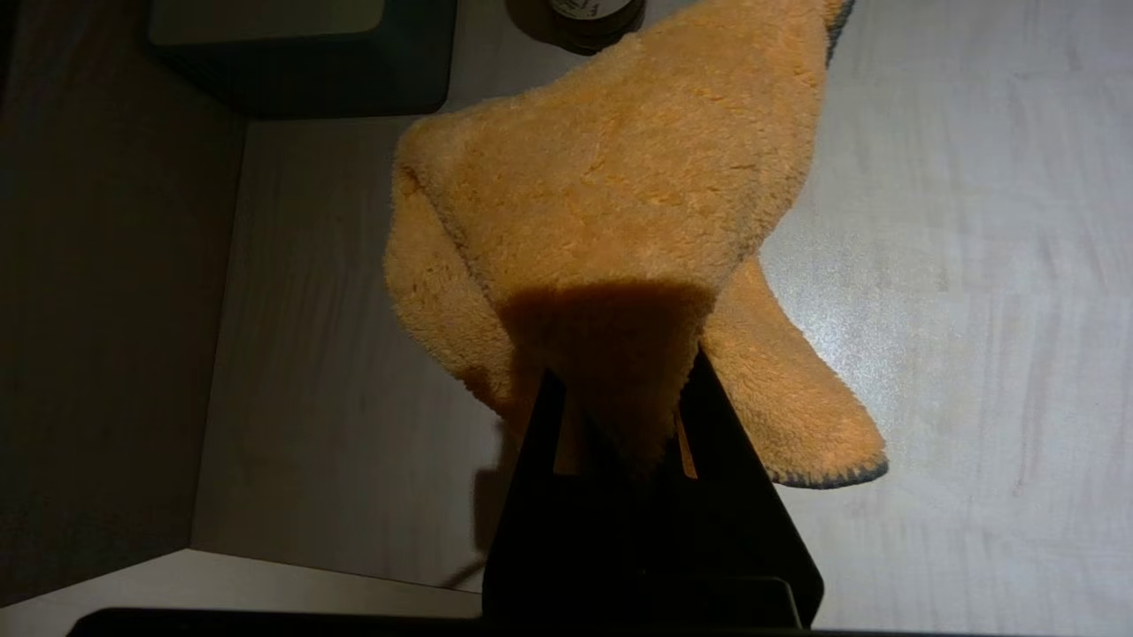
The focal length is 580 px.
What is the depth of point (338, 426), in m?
0.391
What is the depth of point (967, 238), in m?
0.334
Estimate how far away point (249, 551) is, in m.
0.394
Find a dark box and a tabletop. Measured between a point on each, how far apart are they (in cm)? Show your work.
Dark box: pixel (301, 53), depth ≈ 33.8 cm
Tabletop: pixel (974, 266), depth ≈ 33.2 cm
Difference across the image ≈ 41.3 cm
Depth difference = 33.8 - 33.2 = 0.6 cm
Total distance = sqrt(difference across the image^2 + depth difference^2) = sqrt(41.3^2 + 0.6^2) = 41.3 cm
